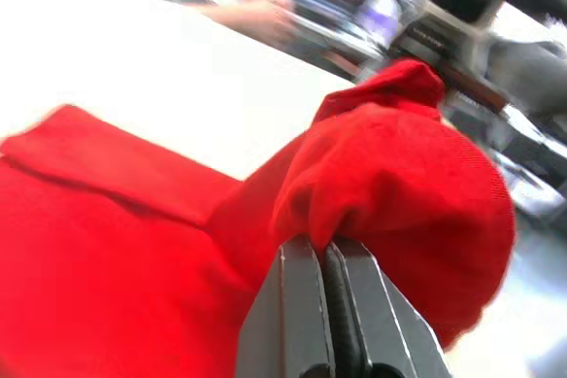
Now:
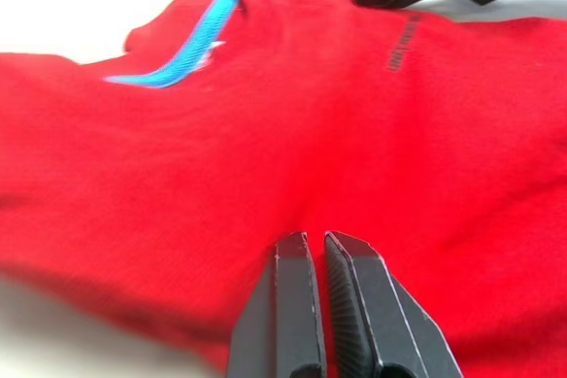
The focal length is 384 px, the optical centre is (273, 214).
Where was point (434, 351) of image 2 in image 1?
on the gripper
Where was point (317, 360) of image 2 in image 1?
on the gripper
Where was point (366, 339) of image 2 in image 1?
on the gripper
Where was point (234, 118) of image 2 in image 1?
hidden
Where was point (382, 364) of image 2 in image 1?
on the gripper
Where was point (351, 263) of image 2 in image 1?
on the gripper
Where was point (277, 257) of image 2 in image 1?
on the gripper
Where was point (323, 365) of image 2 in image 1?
on the gripper
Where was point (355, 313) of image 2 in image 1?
on the gripper
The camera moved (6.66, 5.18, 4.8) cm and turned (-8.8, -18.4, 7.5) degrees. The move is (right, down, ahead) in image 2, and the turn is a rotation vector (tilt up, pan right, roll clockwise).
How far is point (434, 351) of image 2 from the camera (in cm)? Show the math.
Match in image 1: it moves with the camera, so can't triangulate
Depth ≈ 5.9 cm
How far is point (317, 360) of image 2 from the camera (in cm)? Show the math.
Match in image 1: it moves with the camera, so can't triangulate
Depth ≈ 5.8 cm
